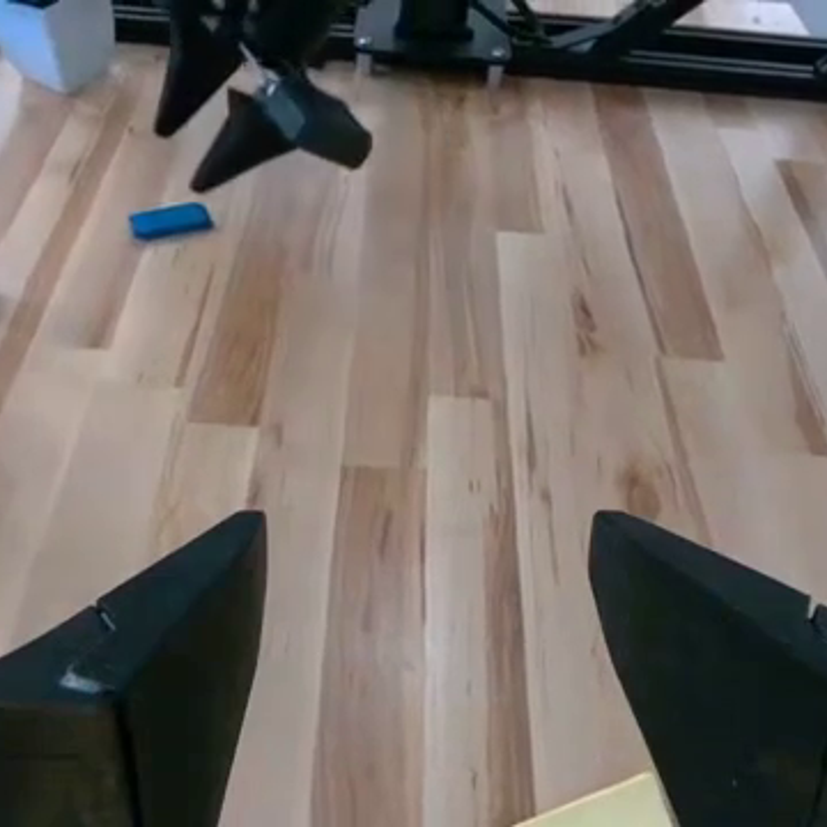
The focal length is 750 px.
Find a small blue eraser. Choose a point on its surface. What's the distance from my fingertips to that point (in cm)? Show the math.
Where the fingertips would meet: pixel (445, 549), depth: about 11.0 cm
Small blue eraser: pixel (175, 219), depth: about 47.7 cm
Forward = object depth - fingertip depth = 47.7 - 11.0 = 36.7 cm
Right of the fingertips: about -13.9 cm
Down from the fingertips: about -14.8 cm
Distance = sqrt(forward^2 + right^2 + down^2) = sqrt(36.7^2 + (-13.9)^2 + (-14.8)^2) = 41.9 cm
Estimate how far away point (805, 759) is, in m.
0.06
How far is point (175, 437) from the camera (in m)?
0.38
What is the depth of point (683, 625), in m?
0.08
